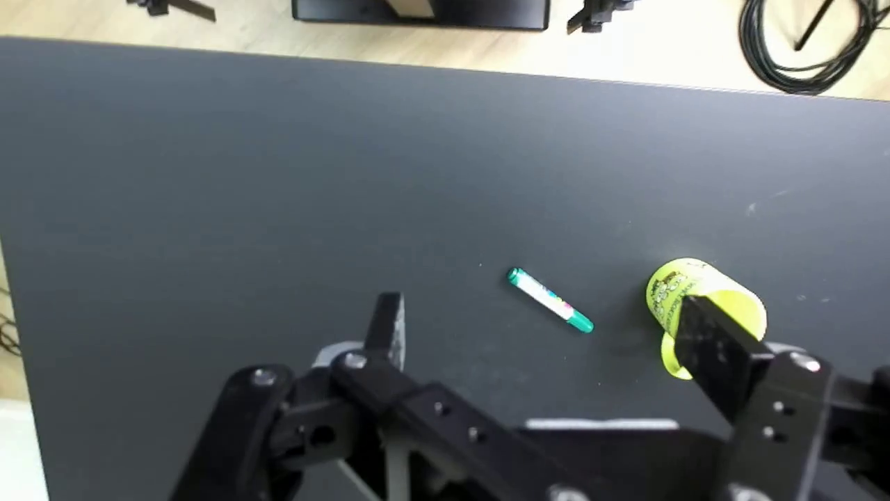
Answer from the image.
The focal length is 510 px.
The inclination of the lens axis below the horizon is 73 deg.
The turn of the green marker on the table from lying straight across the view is 37 deg.
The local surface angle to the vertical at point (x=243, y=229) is 90 deg.
